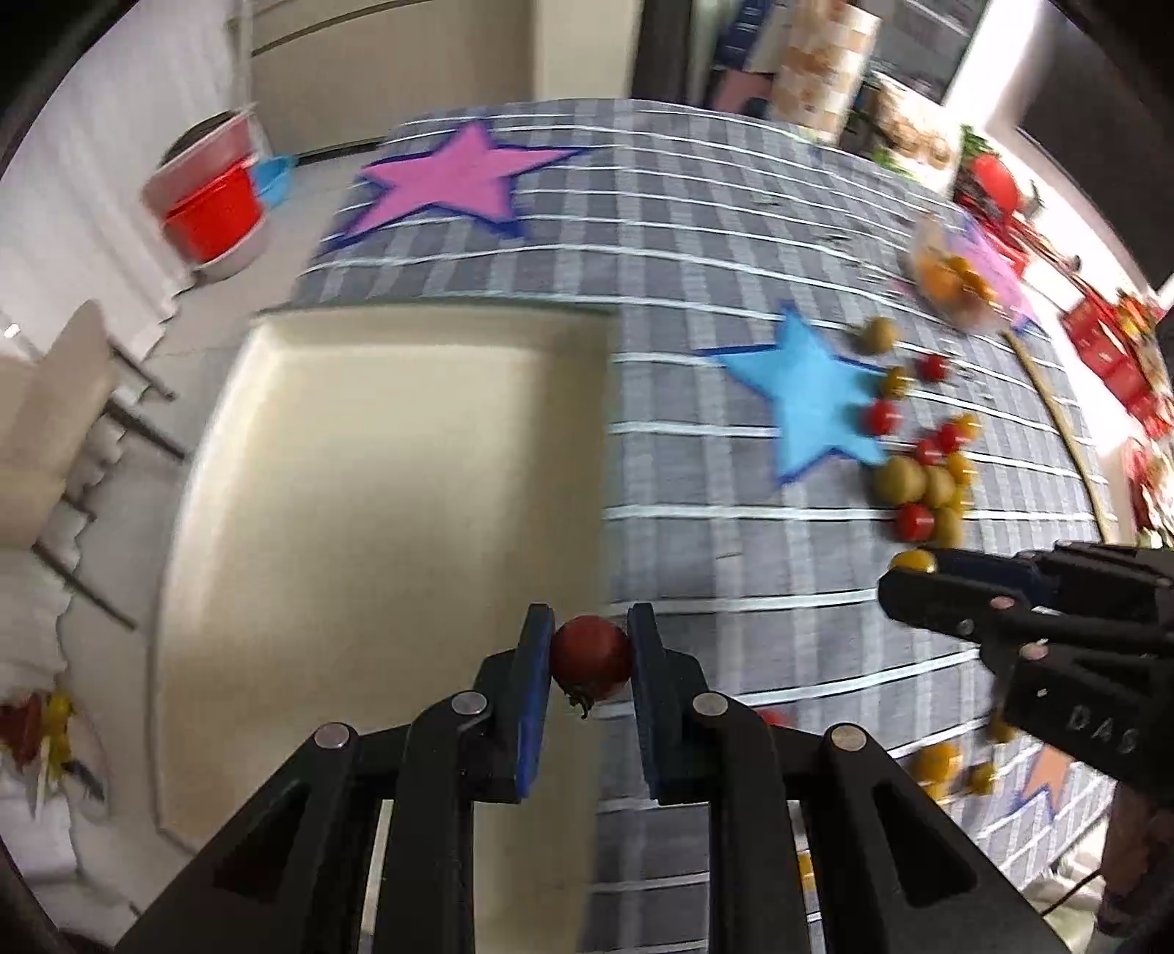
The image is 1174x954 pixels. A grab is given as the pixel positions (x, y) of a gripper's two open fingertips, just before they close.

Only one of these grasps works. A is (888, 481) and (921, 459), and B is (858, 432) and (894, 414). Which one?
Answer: B

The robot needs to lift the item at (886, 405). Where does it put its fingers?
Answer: [[853, 395], [897, 451]]

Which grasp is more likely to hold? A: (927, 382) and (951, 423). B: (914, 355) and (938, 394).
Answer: B

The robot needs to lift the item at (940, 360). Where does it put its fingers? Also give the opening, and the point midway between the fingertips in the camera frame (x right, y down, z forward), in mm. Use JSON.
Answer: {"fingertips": [[905, 359], [952, 389]], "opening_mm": 49, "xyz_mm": [238, -88, 244]}

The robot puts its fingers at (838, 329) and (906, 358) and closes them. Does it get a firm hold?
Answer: Yes

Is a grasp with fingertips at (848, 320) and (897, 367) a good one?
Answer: Yes

